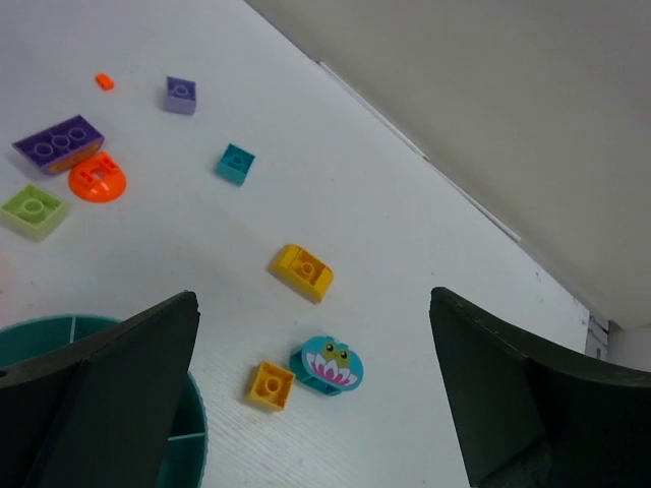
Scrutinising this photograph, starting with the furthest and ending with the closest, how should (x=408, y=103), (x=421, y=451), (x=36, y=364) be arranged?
(x=408, y=103), (x=421, y=451), (x=36, y=364)

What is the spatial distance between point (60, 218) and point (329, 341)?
0.254 m

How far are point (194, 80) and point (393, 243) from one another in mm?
311

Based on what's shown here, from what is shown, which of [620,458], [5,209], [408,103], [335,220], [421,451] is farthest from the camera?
[408,103]

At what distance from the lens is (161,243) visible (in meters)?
0.372

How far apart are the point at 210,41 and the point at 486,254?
0.478 m

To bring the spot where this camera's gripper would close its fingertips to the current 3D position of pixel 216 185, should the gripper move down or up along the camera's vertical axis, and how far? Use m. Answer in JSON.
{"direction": "up", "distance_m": 0.084}

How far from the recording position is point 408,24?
1.757 feet

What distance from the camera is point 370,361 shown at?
1.360 feet

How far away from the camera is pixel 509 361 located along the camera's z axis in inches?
3.31

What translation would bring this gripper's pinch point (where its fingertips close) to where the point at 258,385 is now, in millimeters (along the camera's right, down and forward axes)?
(-53, 98, 190)

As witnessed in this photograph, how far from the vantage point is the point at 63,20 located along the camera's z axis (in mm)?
435

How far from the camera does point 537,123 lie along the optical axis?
0.532 meters

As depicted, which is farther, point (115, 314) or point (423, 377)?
point (423, 377)

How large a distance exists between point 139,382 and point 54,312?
0.264 m

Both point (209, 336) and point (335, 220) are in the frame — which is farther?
point (335, 220)

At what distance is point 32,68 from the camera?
39.3 centimetres

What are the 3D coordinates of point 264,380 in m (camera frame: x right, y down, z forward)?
(-0.053, 0.113, 0.339)

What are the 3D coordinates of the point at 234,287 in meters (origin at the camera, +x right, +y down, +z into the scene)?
(-0.089, 0.039, 0.385)

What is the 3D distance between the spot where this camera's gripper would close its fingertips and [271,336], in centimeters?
24.4

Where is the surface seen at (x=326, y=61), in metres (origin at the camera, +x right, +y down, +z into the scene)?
(-0.003, -0.289, 0.623)

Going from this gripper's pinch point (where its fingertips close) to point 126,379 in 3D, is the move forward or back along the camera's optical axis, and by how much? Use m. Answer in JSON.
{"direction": "back", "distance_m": 0.053}

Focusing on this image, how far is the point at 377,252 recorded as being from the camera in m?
0.487

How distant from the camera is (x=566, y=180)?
1.842ft

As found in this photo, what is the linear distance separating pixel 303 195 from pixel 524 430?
0.413 meters

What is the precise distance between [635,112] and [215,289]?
516 millimetres
